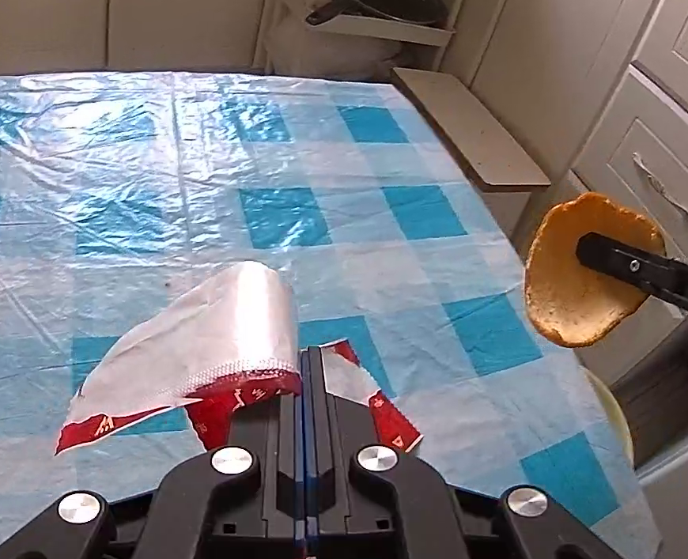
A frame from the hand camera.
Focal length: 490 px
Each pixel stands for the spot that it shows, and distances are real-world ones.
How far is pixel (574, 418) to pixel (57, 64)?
1189 mm
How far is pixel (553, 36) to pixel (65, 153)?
829 mm
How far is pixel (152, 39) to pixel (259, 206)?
902 mm
